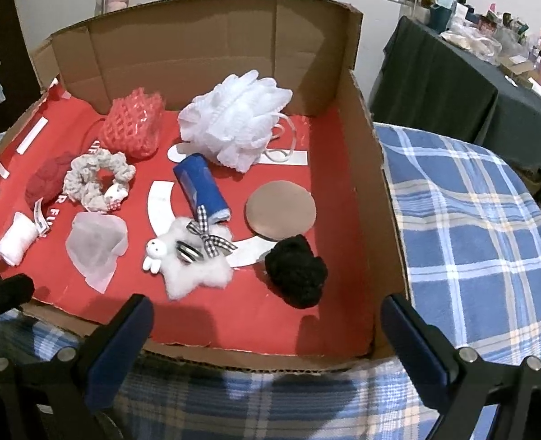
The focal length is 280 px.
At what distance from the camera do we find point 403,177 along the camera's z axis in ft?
0.794

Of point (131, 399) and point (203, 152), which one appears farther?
point (203, 152)

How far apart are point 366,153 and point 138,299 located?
0.518 feet

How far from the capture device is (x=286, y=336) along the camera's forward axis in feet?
0.522

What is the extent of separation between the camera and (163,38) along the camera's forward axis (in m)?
0.227

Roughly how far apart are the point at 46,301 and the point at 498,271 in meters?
0.368

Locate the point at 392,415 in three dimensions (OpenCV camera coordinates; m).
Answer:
(0.076, 0.121, 0.127)

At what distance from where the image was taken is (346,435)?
0.123 metres

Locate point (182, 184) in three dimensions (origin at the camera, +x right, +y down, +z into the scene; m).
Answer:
(-0.073, -0.029, 0.222)

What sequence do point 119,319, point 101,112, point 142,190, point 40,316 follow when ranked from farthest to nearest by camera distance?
point 101,112
point 142,190
point 40,316
point 119,319

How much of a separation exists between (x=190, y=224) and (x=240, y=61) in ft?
0.591

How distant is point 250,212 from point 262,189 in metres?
0.024

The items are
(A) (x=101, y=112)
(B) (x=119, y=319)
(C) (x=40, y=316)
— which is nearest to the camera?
(B) (x=119, y=319)

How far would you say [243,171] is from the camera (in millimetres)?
224

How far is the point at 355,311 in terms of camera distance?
157mm

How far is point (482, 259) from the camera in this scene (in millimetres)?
191

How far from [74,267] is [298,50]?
0.919ft

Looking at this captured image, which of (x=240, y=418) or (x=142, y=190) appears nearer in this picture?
(x=240, y=418)

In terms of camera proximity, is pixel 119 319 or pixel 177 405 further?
pixel 177 405

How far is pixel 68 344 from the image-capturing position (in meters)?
0.141

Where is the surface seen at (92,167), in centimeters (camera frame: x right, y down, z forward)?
(-14.2, -4.2, 18.5)

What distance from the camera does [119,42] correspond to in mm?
225

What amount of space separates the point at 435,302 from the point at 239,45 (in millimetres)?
289
